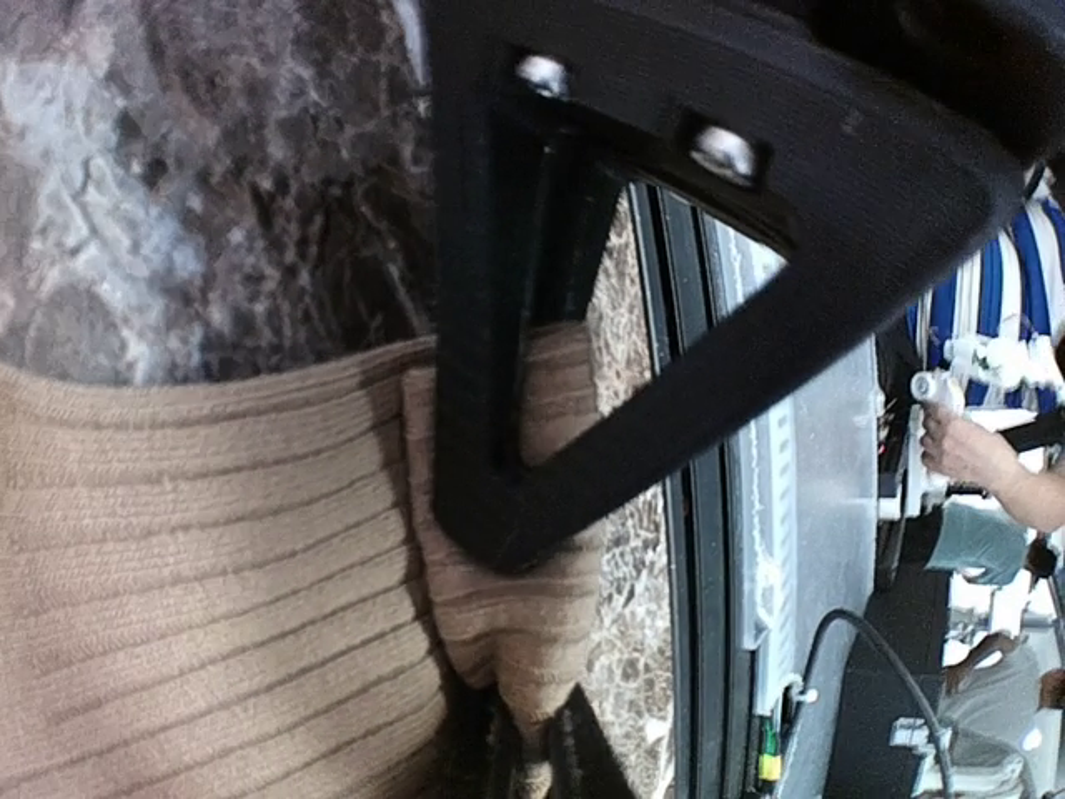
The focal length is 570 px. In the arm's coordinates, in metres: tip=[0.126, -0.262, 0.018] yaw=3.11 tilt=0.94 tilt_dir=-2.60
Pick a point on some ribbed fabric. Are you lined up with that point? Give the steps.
Ribbed fabric: pixel (220, 633)
Going straight down, the gripper lands at: (507, 695)
Offset right in the picture ≈ -0.051 m
Offset up in the picture ≈ 0.025 m
Picture right, in the arm's axes = (cos(yaw), sin(yaw)) = (cos(3.11), sin(3.11)) = (-1.000, 0.032)
Picture up, in the arm's axes = (-sin(yaw), cos(yaw)) = (-0.032, -1.000)
Move = offset right · picture right + offset up · picture up = -0.051 · (-1.000, 0.032) + 0.025 · (-0.032, -1.000) = (0.050, -0.027) m
New position = tip + move = (0.126, -0.262) + (0.050, -0.027) = (0.176, -0.289) m
Distance to move = √(0.050² + (-0.027)²) = 0.057 m
Lined up (within 0.02 m)? 0.057 ≥ 0.02, so no
